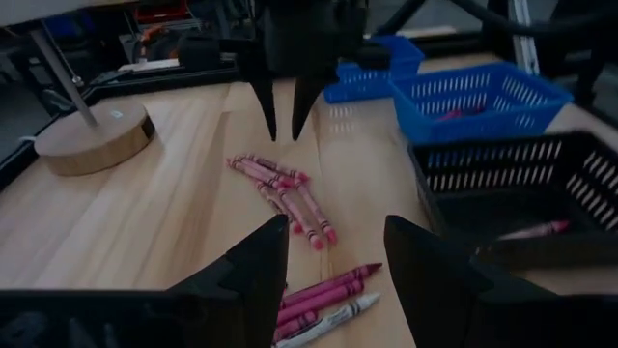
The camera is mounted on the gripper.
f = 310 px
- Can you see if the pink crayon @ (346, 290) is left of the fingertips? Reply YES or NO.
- NO
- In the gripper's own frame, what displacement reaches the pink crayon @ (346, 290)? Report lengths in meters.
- right by 0.015 m / down by 0.098 m / forward by 0.087 m
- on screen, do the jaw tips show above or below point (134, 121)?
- below
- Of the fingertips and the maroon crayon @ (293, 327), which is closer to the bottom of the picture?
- the maroon crayon @ (293, 327)
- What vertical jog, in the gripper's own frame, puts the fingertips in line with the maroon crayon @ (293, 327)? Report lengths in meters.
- down by 0.110 m
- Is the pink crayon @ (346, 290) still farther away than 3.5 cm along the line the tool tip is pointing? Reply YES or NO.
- YES
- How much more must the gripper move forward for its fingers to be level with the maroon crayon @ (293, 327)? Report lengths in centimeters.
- 6.4 cm
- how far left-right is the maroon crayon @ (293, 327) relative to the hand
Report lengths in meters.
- left by 0.022 m
